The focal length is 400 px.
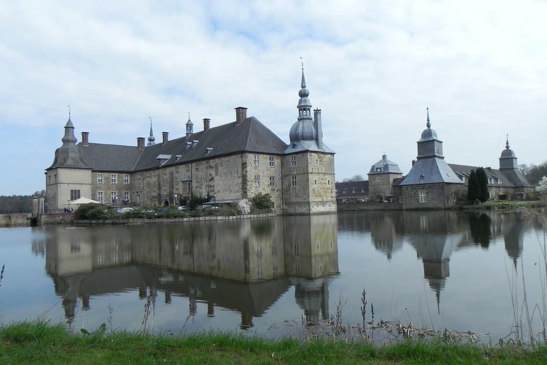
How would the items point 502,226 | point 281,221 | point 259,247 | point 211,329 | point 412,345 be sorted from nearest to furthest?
point 412,345 < point 211,329 < point 259,247 < point 502,226 < point 281,221

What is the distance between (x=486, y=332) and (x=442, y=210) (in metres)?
34.4

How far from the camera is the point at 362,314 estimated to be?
5.02m

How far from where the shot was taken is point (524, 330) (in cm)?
498

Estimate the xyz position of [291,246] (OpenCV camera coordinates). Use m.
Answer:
(0.62, 2.13, 13.38)

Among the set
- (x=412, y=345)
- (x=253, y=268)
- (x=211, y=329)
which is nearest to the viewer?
(x=412, y=345)

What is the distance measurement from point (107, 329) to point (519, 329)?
5.29 meters

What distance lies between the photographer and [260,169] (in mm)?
38438

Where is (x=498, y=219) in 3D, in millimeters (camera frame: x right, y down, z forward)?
(12918, 2103, 22906)

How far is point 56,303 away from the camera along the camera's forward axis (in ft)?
22.4

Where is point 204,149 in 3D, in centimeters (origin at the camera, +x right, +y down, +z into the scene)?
(-737, -348, 4259)

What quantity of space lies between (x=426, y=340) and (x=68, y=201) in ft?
151

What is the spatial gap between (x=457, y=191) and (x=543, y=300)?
36.9 meters

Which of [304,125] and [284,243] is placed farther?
[304,125]

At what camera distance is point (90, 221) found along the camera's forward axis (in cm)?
3062

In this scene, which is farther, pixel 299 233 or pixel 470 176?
pixel 470 176

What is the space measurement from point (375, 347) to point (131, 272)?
7.01m

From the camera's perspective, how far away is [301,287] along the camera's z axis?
7574mm

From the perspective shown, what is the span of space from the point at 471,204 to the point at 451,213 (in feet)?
23.5

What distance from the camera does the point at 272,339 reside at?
4648mm

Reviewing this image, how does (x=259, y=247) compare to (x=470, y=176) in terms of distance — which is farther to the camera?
(x=470, y=176)

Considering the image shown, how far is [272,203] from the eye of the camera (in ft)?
124

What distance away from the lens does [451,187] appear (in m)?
40.1
